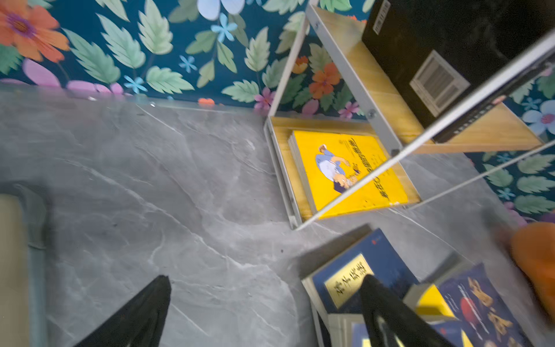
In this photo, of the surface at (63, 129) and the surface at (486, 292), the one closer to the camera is the surface at (63, 129).
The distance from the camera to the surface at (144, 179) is 28.2 centimeters.
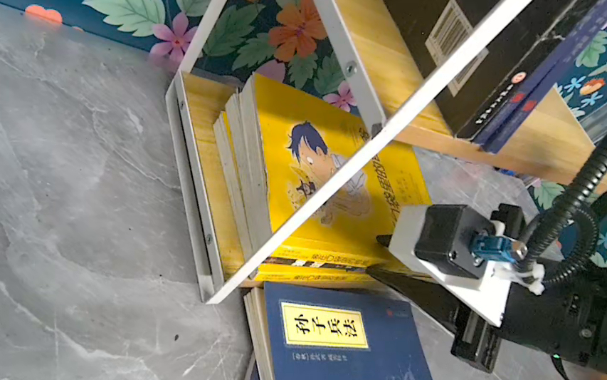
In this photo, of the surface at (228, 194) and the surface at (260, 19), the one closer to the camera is the surface at (228, 194).
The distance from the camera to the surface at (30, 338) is 27.5 centimeters.
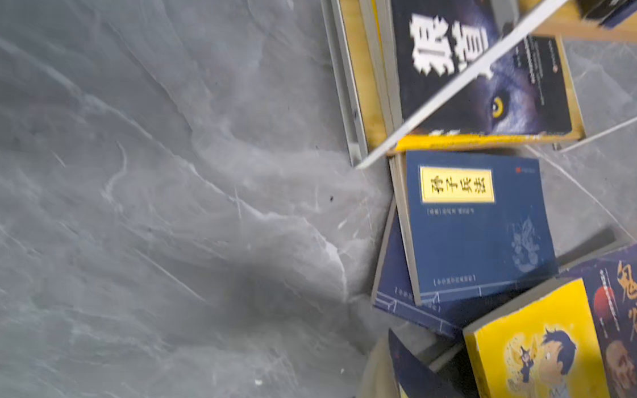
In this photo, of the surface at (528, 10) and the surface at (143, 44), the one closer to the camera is the surface at (528, 10).
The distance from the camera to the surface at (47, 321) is 26.6 centimeters.
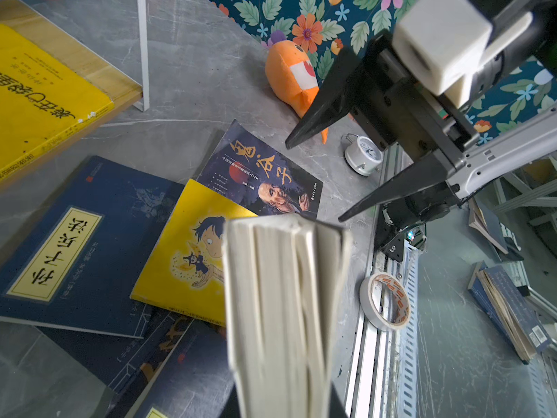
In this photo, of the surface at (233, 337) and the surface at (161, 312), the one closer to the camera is the surface at (233, 337).
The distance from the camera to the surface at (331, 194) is 49.6 centimeters.
